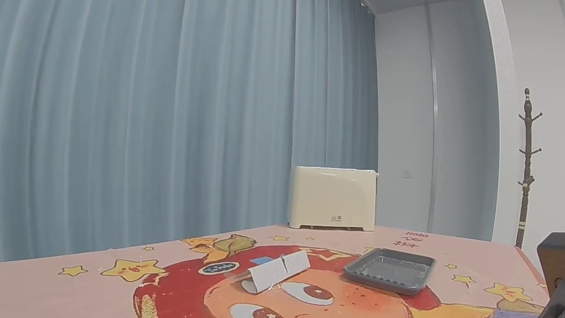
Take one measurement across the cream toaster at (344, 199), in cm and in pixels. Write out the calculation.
Real span ≈ 22.5 cm
Edges: (290, 196), (375, 201)
Span in the image = √((375 - 290)² + (201 - 196)²) = 85 px
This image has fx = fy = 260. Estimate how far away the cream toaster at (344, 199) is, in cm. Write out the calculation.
Distance from the camera = focal length · real span / span in the image = 260 · 22.5 / 85 = 68.8 cm
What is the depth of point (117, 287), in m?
0.265
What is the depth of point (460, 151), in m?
2.133
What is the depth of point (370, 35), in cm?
247.4
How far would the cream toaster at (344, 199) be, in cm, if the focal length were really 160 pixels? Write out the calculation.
Distance from the camera = focal length · real span / span in the image = 160 · 22.5 / 85 = 42.4 cm
